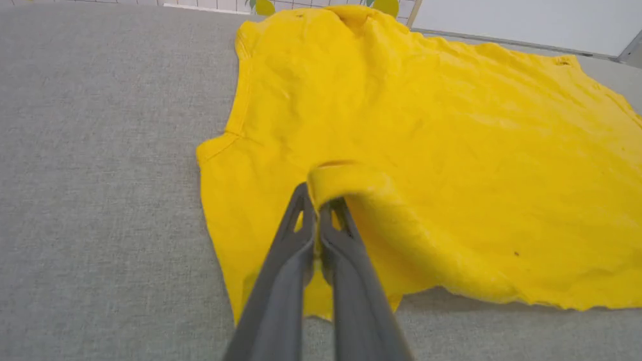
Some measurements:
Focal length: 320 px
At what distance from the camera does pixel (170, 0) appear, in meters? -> approx. 0.759 m
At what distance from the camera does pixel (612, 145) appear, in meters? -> approx. 0.306 m
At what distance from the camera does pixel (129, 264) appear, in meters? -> approx. 0.160 m
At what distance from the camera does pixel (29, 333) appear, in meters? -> approx. 0.134 m
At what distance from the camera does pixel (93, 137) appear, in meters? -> approx. 0.203 m
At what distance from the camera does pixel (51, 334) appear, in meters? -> approx. 0.136 m
